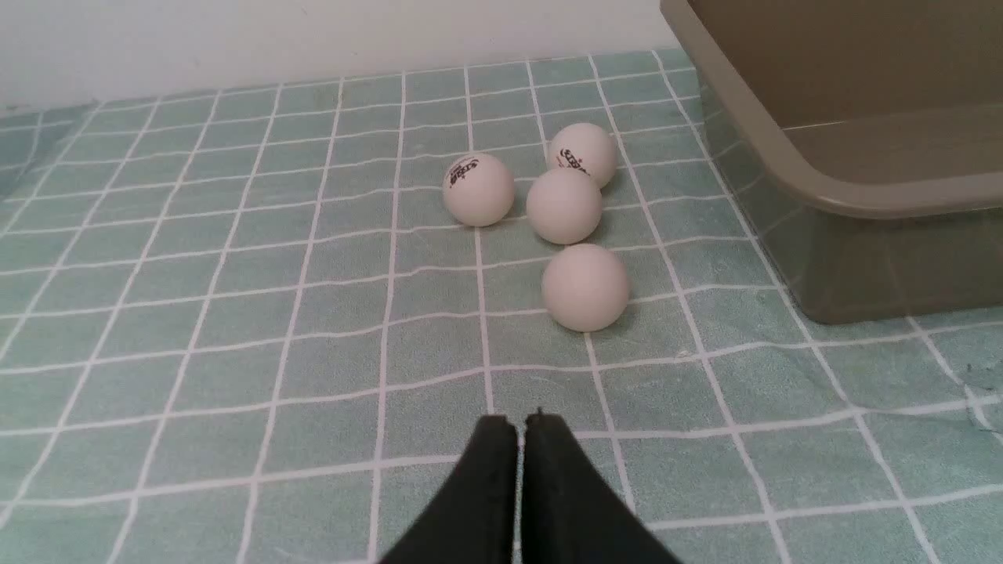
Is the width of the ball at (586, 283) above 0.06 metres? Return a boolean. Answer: False
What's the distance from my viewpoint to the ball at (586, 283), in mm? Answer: 310 millimetres.
